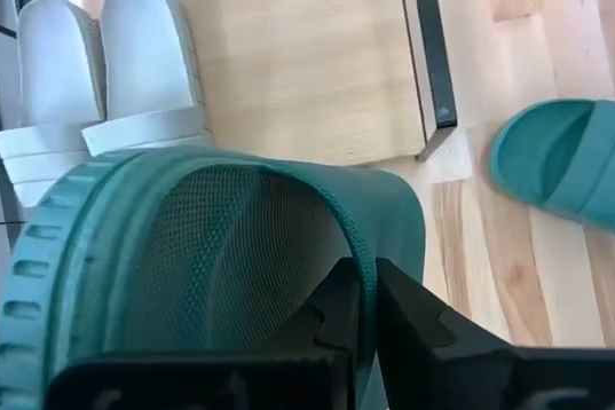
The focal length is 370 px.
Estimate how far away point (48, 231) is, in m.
0.07
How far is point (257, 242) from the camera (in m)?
0.12
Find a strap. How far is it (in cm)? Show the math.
Pixel: (156, 126)
Endpoints: (86, 140), (204, 118)
Span in the image = √((204 - 86)² + (140 - 118)²) = 120 px
Actual span ≈ 9.8 cm
Distance = focal length · actual span / span in the image = 370 · 9.8 / 120 = 30.2 cm
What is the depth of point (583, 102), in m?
0.32
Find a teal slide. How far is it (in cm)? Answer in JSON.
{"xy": [591, 158], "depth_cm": 29.3}
